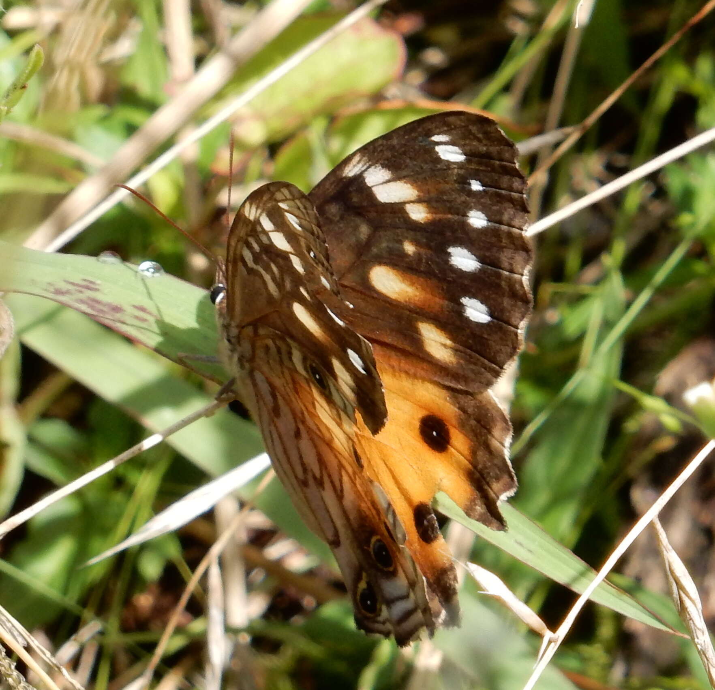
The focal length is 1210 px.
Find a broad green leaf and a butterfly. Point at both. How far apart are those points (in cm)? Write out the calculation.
Broad green leaf: pixel (551, 560), depth ~ 8.9 cm
Butterfly: pixel (386, 350), depth ~ 9.3 cm
Difference in the image plane ~ 2.0 cm
Depth difference = 9.3 - 8.9 = 0.4 cm
Total distance = sqrt(difference in the image plane**2 + depth difference**2) = sqrt(2.0**2 + 0.4**2) = 2.0 cm
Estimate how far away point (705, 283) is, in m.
0.121
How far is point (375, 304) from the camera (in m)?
0.093
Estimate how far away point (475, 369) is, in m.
0.090
